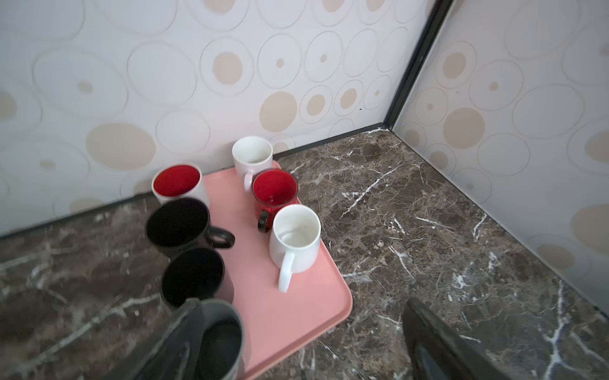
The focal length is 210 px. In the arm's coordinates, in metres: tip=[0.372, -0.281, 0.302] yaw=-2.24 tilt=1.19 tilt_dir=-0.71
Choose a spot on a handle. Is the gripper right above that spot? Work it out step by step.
Handle: pixel (288, 259)
Where the gripper would land: (279, 368)
Error right in the picture ≈ 0.004 m
Error up in the picture ≈ 0.119 m
Picture right, in the arm's axes = (cos(yaw), sin(yaw)) = (cos(-2.24), sin(-2.24)) = (-0.620, -0.784)
Picture up, in the arm's axes = (-sin(yaw), cos(yaw)) = (0.784, -0.620)
Move = error right × picture right + error up × picture up = 0.004 × (-0.620, -0.784) + 0.119 × (0.784, -0.620) = (0.091, -0.077) m
Goal = tip + move = (0.372, -0.281) + (0.091, -0.077) = (0.463, -0.358) m
Distance to move = √(0.091² + (-0.077)²) = 0.119 m
Lined up (within 0.02 m)? 0.119 ≥ 0.02, so no
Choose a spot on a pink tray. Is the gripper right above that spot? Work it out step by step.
Pink tray: pixel (288, 318)
Where the gripper would land: (279, 368)
Error right in the picture ≈ 0.011 m
Error up in the picture ≈ 0.060 m
Picture right, in the arm's axes = (cos(yaw), sin(yaw)) = (cos(-2.24), sin(-2.24)) = (-0.620, -0.784)
Picture up, in the arm's axes = (-sin(yaw), cos(yaw)) = (0.784, -0.620)
Move = error right × picture right + error up × picture up = 0.011 × (-0.620, -0.784) + 0.060 × (0.784, -0.620) = (0.040, -0.046) m
Goal = tip + move = (0.372, -0.281) + (0.040, -0.046) = (0.412, -0.327) m
Distance to move = √(0.040² + (-0.046)²) = 0.061 m
Lined up (within 0.02 m)? 0.061 ≥ 0.02, so no
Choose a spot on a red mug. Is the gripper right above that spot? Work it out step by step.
Red mug: pixel (273, 185)
Where the gripper would land: (279, 368)
Error right in the picture ≈ -0.030 m
Error up in the picture ≈ 0.272 m
Picture right, in the arm's axes = (cos(yaw), sin(yaw)) = (cos(-2.24), sin(-2.24)) = (-0.620, -0.784)
Picture up, in the arm's axes = (-sin(yaw), cos(yaw)) = (0.784, -0.620)
Move = error right × picture right + error up × picture up = -0.030 × (-0.620, -0.784) + 0.272 × (0.784, -0.620) = (0.232, -0.145) m
Goal = tip + move = (0.372, -0.281) + (0.232, -0.145) = (0.604, -0.426) m
Distance to move = √(0.232² + (-0.145)²) = 0.274 m
Lined up (within 0.02 m)? 0.274 ≥ 0.02, so no
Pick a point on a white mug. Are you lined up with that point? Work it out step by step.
White mug: pixel (297, 224)
Where the gripper would land: (279, 368)
Error right in the picture ≈ 0.018 m
Error up in the picture ≈ 0.192 m
Picture right, in the arm's axes = (cos(yaw), sin(yaw)) = (cos(-2.24), sin(-2.24)) = (-0.620, -0.784)
Picture up, in the arm's axes = (-sin(yaw), cos(yaw)) = (0.784, -0.620)
Move = error right × picture right + error up × picture up = 0.018 × (-0.620, -0.784) + 0.192 × (0.784, -0.620) = (0.139, -0.133) m
Goal = tip + move = (0.372, -0.281) + (0.139, -0.133) = (0.511, -0.414) m
Distance to move = √(0.139² + (-0.133)²) = 0.192 m
Lined up (within 0.02 m)? 0.192 ≥ 0.02, so no
